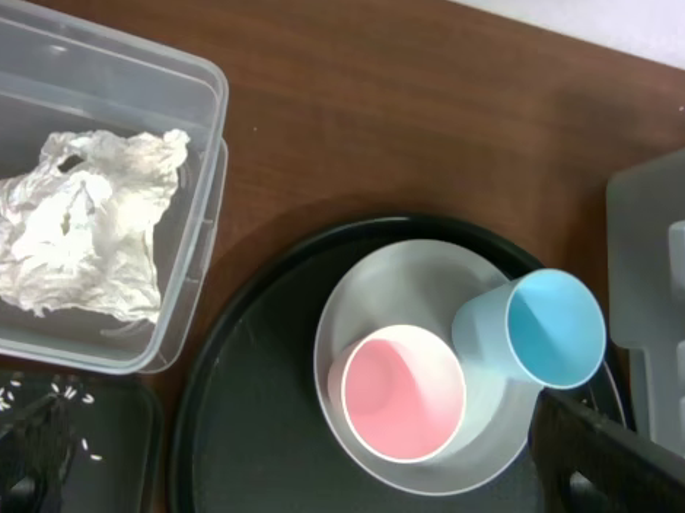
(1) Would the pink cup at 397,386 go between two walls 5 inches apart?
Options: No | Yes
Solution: Yes
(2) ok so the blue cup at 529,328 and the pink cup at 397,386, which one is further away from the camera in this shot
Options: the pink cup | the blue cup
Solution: the blue cup
